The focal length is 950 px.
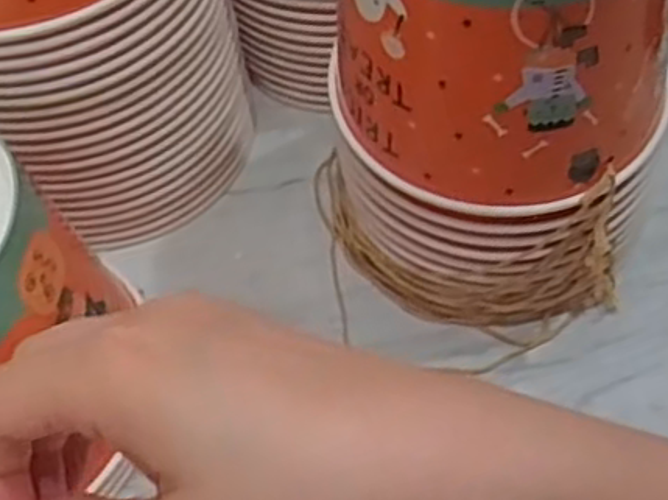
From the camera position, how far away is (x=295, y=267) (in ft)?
1.687

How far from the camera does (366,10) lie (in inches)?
14.32

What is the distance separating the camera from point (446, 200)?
0.412 meters

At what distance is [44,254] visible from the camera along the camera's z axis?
1.266 feet

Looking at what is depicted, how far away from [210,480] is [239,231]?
30.0 cm

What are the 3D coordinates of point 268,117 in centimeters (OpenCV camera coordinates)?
(-3.9, -8.1, 58.3)

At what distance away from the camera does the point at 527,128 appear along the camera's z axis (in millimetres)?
369

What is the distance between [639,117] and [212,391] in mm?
232

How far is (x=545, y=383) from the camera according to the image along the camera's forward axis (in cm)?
47.4

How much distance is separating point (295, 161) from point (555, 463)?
330 millimetres

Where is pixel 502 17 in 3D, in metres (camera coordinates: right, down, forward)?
(0.060, -0.082, 0.329)

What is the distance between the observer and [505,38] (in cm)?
33.5

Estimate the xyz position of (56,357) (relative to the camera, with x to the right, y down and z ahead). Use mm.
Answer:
(-70, 27, 255)

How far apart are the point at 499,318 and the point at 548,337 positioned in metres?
0.027

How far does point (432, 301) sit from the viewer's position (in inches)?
19.12

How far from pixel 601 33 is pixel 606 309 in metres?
0.182

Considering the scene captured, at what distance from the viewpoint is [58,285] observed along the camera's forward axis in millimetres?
392
